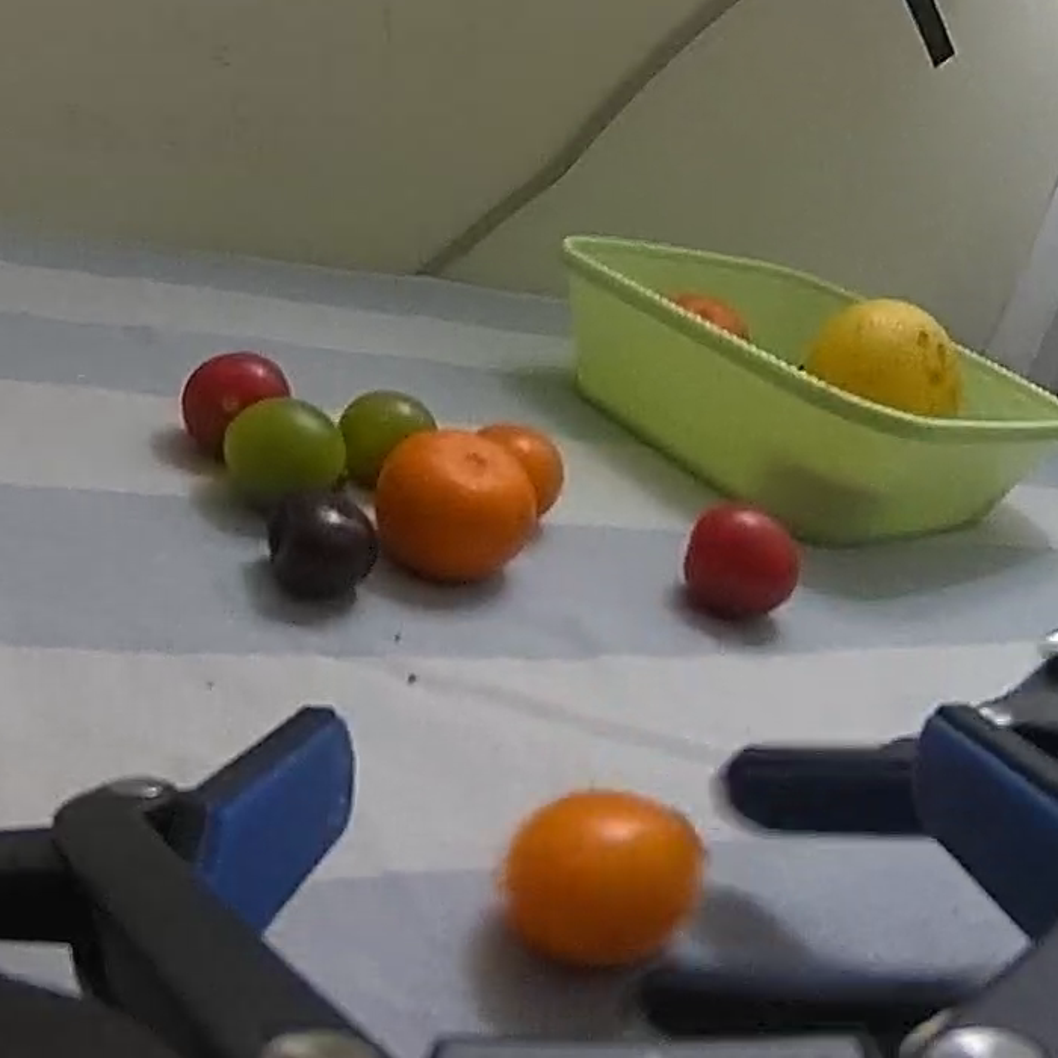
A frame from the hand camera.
the red cherry tomato near (744, 561) - width = 3.1 cm.
the dark round fruit near (324, 547) - width = 2.5 cm.
closest to lens, the green basket near (836, 466) or the large yellow citrus fruit near (887, 349) = The green basket.
nearer of the red cherry tomato near (744, 561) and the dark round fruit near (324, 547) = The dark round fruit.
